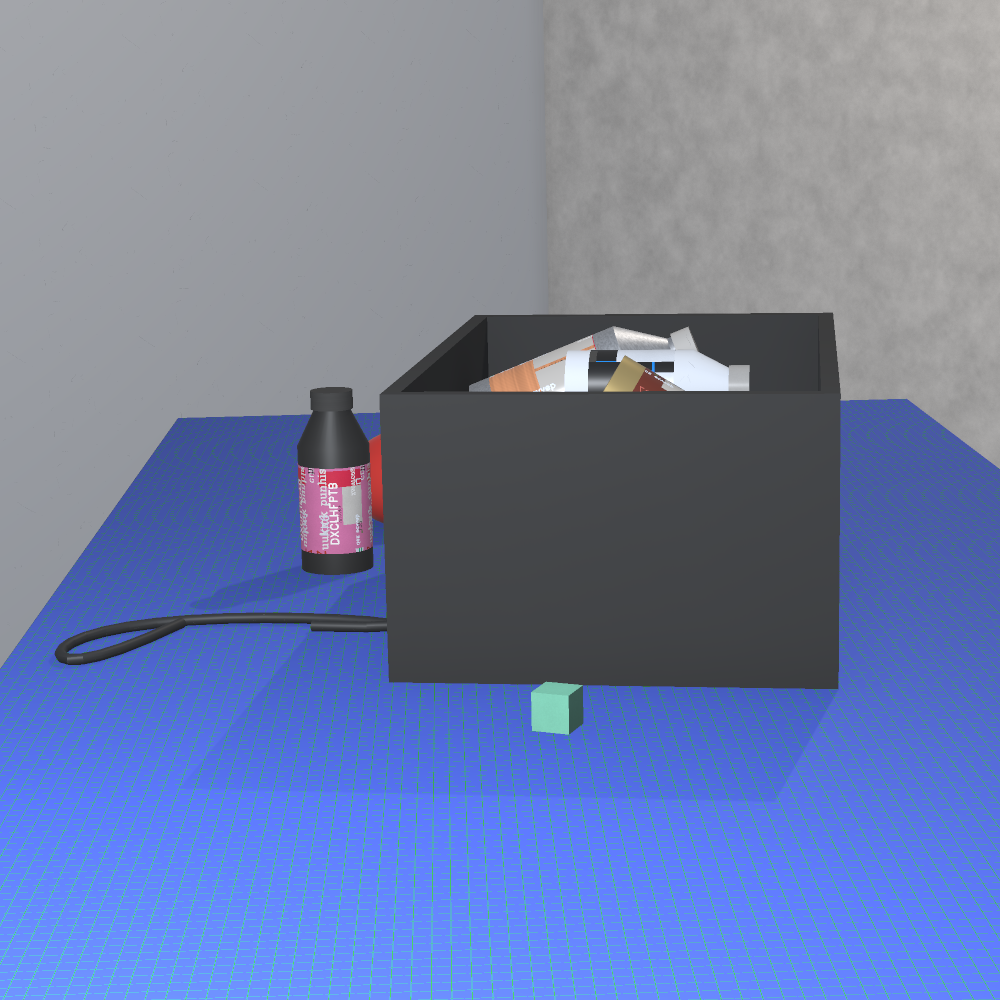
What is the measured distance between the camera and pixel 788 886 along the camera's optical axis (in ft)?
3.24

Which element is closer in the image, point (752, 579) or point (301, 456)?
point (752, 579)

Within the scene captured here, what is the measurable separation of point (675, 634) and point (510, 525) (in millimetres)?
113

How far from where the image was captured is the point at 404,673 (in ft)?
4.32

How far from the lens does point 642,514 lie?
1.28 metres

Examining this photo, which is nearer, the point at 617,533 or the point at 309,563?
the point at 617,533

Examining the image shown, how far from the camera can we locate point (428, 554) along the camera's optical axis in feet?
4.26

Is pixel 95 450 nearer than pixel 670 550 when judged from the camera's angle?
No

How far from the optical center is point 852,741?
3.895ft

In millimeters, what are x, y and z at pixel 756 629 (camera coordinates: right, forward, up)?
(146, 1282, -74)

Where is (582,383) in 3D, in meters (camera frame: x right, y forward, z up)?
(0.053, 1.443, 0.075)

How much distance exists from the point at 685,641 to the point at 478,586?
0.403ft

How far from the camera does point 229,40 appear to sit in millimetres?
4195

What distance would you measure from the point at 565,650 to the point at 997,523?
1.755 ft

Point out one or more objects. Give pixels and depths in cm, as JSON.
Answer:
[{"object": "bottle", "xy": [334, 487], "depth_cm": 157.8}]

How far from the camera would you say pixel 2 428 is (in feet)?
13.08

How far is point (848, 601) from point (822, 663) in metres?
0.21

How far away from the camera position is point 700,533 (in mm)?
1276
